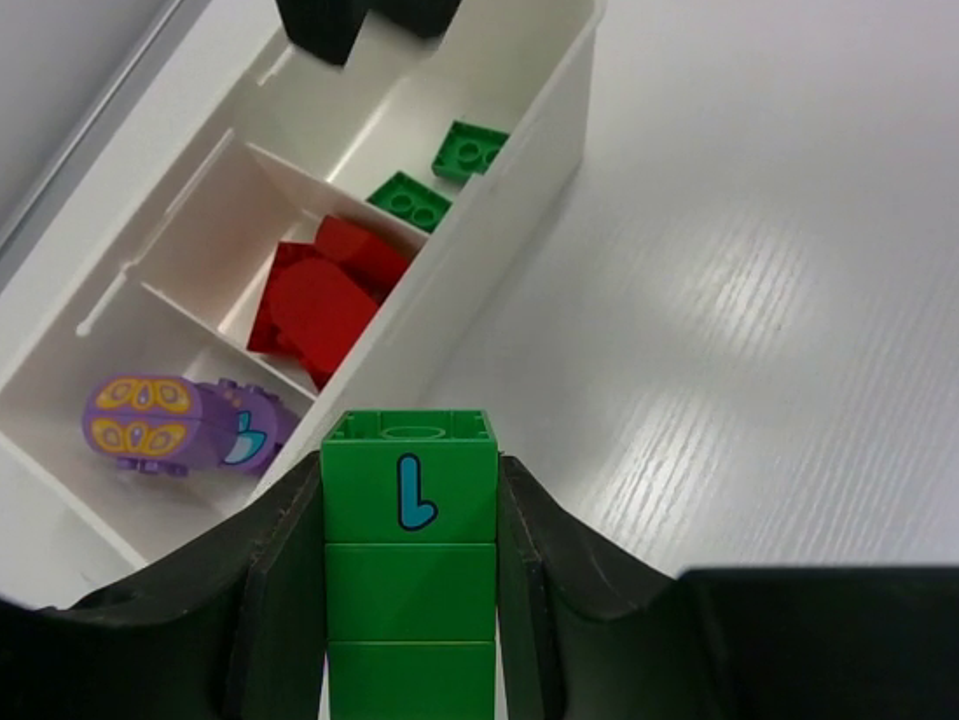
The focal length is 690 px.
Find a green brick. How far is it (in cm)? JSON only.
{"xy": [409, 474], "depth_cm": 12.1}
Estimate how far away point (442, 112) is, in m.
0.396
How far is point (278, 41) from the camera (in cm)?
32.8
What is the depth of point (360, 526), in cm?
12.2
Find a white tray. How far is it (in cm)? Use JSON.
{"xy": [304, 137], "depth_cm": 37.2}
